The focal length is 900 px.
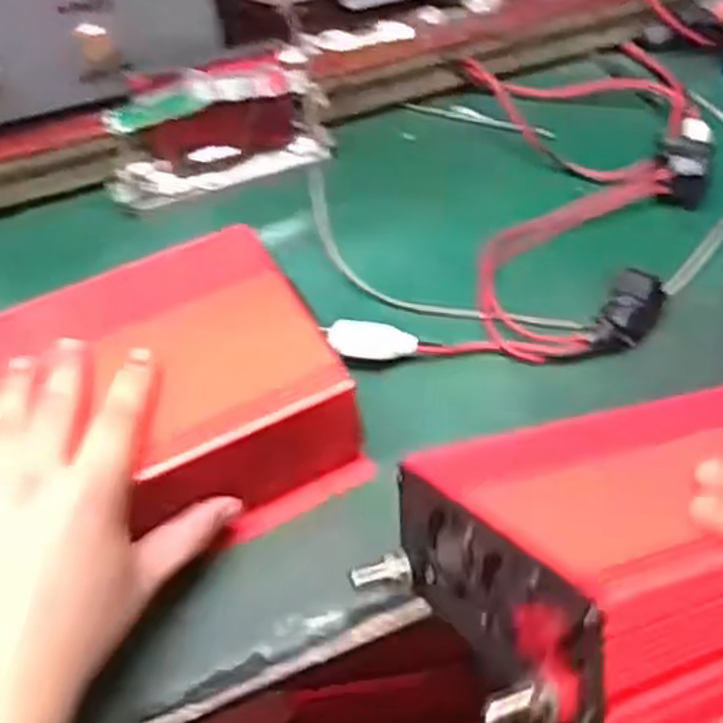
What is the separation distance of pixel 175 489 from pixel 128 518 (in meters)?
0.026

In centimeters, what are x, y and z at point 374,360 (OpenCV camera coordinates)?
(1.0, 0.0, 53.9)

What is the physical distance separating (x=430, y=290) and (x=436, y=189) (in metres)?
0.081

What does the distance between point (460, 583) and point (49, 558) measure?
0.174 m

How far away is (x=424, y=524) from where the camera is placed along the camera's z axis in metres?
0.367

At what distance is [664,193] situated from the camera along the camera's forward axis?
611 millimetres

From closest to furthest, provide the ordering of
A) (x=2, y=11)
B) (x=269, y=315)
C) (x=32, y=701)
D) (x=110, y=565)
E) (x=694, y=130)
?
1. (x=32, y=701)
2. (x=110, y=565)
3. (x=269, y=315)
4. (x=2, y=11)
5. (x=694, y=130)

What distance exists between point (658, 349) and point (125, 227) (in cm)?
36.7

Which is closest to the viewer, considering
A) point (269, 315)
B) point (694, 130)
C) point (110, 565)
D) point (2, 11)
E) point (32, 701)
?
point (32, 701)

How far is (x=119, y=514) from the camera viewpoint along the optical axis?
0.428 meters

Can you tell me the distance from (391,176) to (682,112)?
0.225 metres

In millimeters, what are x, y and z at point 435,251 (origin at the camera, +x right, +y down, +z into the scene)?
(62, -88, 721)

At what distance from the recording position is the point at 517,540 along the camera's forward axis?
305mm

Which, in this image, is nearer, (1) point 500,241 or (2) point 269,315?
(2) point 269,315

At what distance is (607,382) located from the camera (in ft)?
1.757

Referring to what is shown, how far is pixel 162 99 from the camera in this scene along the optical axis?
2.025 ft

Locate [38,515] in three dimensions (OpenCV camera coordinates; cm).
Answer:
(-13.2, 6.5, 40.3)

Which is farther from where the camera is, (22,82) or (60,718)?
(22,82)

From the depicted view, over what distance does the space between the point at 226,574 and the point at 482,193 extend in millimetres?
373

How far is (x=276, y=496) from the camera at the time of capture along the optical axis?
0.488 meters

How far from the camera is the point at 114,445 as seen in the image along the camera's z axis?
44.1 centimetres

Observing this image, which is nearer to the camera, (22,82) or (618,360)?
(618,360)

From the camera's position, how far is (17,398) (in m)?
0.463
